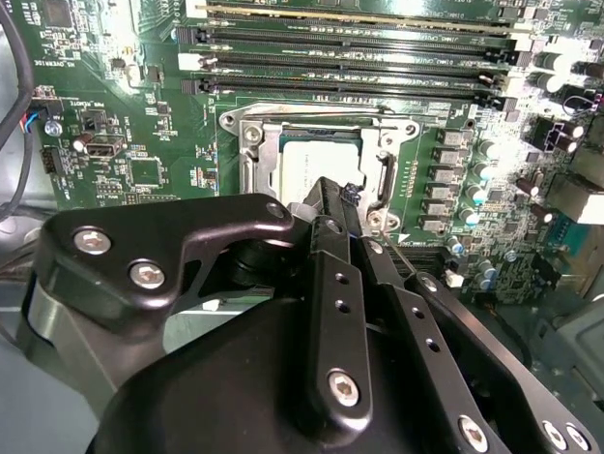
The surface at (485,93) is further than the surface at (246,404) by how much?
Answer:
4.9 in
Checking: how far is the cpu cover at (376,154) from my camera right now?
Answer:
7.9 in
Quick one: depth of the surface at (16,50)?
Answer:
6.5 in
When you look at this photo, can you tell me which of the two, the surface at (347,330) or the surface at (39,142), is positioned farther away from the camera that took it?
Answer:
The surface at (39,142)
